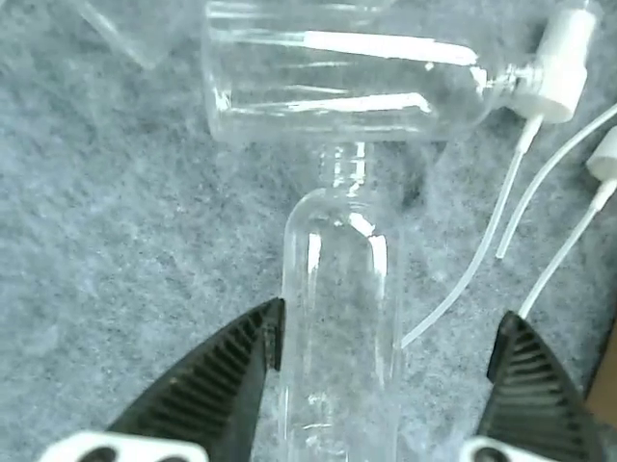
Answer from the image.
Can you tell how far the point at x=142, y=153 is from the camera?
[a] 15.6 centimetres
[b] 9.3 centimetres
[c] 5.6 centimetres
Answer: a
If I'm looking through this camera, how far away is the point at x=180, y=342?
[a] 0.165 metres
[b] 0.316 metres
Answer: a
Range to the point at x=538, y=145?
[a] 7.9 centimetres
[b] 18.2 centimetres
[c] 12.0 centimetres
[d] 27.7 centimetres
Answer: b
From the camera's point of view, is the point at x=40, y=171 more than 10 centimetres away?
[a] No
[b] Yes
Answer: b
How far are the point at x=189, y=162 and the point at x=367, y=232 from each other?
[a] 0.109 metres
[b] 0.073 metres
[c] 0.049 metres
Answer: b
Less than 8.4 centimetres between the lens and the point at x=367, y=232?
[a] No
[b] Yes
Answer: a
